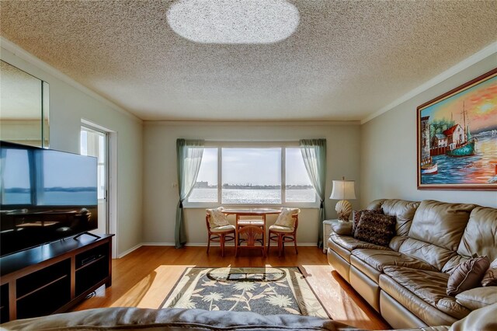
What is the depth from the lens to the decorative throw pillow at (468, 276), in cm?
172.8
